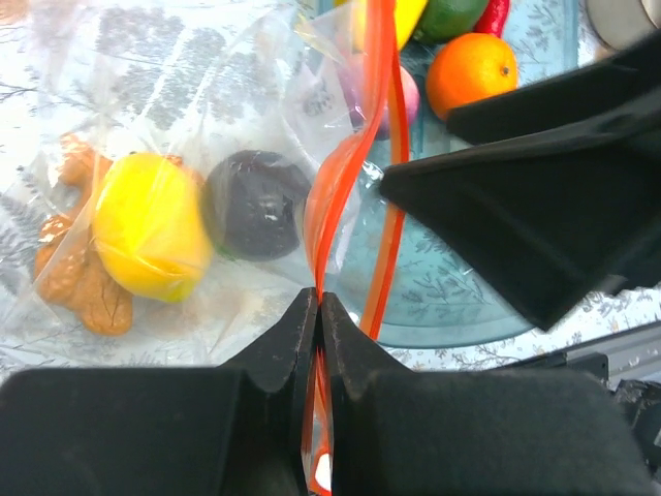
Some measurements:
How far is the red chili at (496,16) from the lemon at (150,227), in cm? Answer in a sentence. The lemon at (150,227) lies at a distance from the red chili at (496,16) of about 36.0 cm.
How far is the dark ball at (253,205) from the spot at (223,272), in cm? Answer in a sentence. The spot at (223,272) lies at a distance from the dark ball at (253,205) of about 8.9 cm.
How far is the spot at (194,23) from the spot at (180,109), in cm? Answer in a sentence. The spot at (180,109) lies at a distance from the spot at (194,23) of about 6.7 cm.
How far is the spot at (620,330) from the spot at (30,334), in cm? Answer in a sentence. The spot at (30,334) lies at a distance from the spot at (620,330) of about 64.4 cm.
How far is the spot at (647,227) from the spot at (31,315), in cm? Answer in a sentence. The spot at (31,315) lies at a distance from the spot at (647,227) of about 33.1 cm.
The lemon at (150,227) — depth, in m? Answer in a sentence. The lemon at (150,227) is at a depth of 0.225 m.
